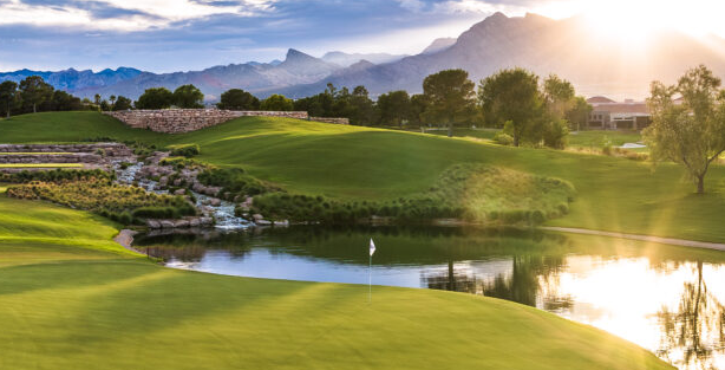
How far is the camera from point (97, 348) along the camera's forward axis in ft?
49.6

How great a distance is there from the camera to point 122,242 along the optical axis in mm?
42086

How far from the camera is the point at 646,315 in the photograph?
2856 cm

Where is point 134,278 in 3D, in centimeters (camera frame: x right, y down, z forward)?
(-726, 296, 2392)

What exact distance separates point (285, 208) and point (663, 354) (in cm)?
3616

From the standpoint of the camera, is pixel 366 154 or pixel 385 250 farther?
pixel 366 154

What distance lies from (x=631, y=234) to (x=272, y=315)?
35.1m

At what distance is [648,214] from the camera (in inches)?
2127

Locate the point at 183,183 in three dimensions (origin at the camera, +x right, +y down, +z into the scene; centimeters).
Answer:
(-1498, -8, 6332)

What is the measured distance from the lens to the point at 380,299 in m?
23.3

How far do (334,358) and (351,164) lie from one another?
54253 mm

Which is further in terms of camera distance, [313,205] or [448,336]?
[313,205]

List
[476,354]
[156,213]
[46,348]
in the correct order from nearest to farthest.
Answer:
[46,348] → [476,354] → [156,213]

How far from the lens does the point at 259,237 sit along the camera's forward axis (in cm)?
4749

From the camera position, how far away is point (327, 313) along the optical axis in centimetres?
2050

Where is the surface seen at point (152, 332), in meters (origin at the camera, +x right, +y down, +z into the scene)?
(-4.69, 3.29, 16.86)

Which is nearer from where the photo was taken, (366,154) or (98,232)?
(98,232)

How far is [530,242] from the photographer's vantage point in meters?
47.0

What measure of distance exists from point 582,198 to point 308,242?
25.2m

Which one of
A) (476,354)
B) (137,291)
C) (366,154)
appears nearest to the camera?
(476,354)

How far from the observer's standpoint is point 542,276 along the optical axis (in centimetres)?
3600

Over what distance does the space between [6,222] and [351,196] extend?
1077 inches

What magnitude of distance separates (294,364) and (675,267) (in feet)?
93.9
